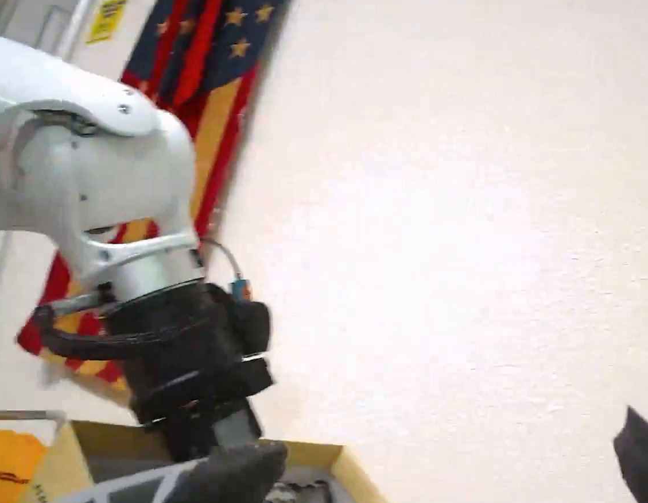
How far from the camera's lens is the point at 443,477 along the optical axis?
1.755ft

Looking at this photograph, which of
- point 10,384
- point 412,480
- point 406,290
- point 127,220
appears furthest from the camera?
point 10,384

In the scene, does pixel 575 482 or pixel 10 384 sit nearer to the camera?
pixel 575 482

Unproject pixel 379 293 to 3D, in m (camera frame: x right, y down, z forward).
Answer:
(0.058, 0.045, 0.640)

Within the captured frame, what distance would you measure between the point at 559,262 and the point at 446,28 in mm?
344

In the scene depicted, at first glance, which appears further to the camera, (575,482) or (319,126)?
(319,126)

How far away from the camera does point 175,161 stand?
0.399m

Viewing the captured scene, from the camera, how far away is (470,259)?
0.588m

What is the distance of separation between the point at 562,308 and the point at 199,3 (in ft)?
2.628

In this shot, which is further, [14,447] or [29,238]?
[29,238]

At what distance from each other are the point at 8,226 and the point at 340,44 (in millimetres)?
533

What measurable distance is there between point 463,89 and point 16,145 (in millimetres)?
478

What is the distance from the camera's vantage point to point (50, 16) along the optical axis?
2.035m

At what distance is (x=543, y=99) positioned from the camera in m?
0.591

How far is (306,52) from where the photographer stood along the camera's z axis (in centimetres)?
82.1

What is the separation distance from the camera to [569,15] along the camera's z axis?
602mm

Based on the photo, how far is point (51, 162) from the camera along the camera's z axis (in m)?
0.350

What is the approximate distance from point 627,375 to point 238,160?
23.44 inches

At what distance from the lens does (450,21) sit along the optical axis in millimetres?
694

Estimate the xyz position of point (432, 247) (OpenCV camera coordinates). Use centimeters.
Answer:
(11.6, -0.8, 61.8)

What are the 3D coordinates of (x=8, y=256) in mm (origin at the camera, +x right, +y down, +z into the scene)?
(-608, 5, 1124)

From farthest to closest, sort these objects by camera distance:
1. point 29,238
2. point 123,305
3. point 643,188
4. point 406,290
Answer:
point 29,238
point 406,290
point 643,188
point 123,305

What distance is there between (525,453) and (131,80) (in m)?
0.917
